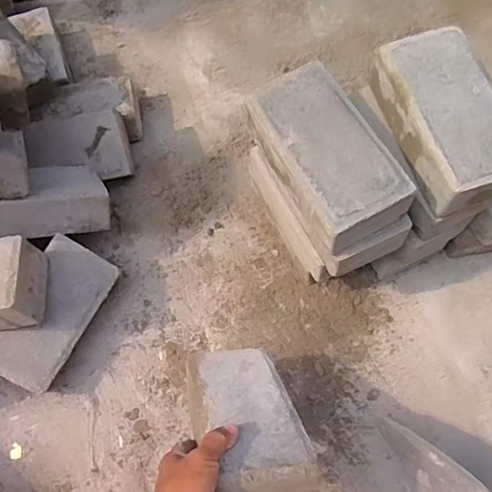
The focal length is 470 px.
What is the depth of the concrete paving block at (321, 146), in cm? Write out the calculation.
Opposite edges: (271, 81), (381, 229)
Physical size ≈ 21.3 cm
Size in pixels = √((381 - 271)² + (229 - 81)²) = 184 px
Depth = focal length × physical size / size in pixels = 470 × 21.3 / 184 = 54.4 cm
